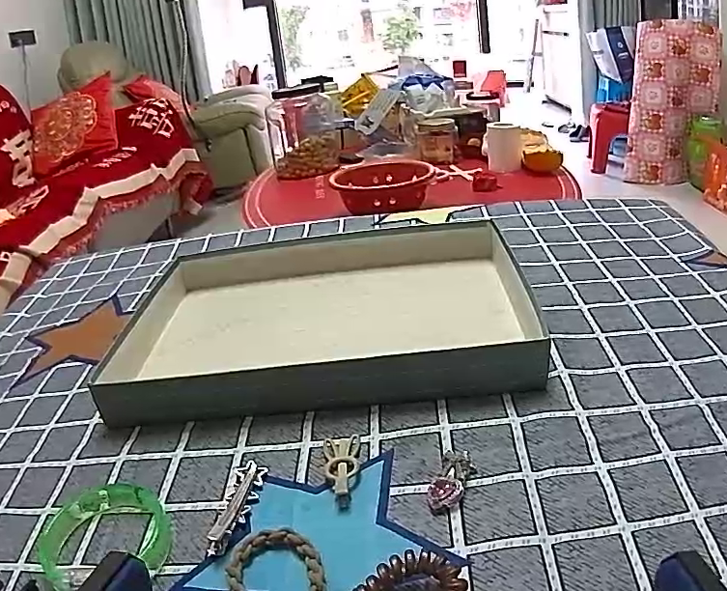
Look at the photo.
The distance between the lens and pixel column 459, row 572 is 22.6cm.
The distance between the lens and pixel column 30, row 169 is 211.5cm.
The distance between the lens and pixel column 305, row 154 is 135.1cm.
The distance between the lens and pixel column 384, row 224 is 64.0cm.
